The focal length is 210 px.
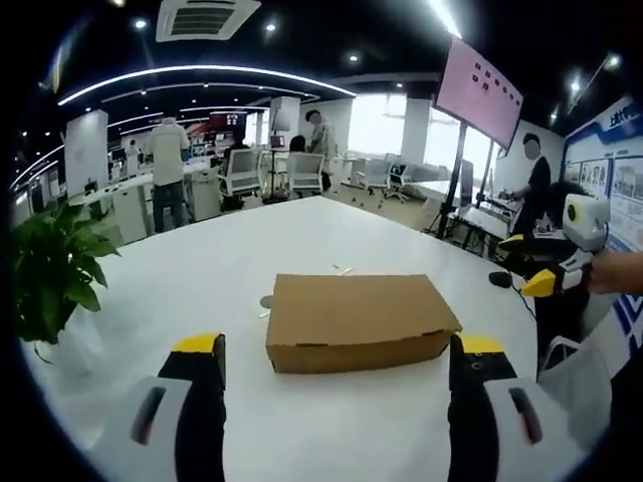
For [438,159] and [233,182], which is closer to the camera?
[233,182]

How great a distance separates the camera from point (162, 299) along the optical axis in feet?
1.19

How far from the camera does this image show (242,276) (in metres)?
0.49

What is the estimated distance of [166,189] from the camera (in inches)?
70.59

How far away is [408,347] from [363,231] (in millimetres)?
560

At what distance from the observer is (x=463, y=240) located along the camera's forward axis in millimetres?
1822

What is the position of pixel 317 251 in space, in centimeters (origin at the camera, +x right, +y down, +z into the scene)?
(-4.5, 2.0, 63.3)

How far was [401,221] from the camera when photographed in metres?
3.12

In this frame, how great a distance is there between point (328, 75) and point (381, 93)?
1.32 metres

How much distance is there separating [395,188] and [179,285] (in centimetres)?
428.6

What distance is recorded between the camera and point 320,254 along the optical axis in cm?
62.0

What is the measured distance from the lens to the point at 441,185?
2374 millimetres

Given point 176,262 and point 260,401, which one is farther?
point 176,262

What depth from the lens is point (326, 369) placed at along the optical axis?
0.911ft

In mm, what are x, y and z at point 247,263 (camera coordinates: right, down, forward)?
(-230, 51, 539)

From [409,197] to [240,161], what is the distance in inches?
135.63

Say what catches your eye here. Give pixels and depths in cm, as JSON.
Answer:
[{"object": "shoe box", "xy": [354, 319], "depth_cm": 28.5}, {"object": "thin pale strip", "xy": [344, 269], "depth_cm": 56.0}, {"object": "white table", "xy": [201, 271], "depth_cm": 48.0}]

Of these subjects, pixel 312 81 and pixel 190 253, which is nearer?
pixel 190 253
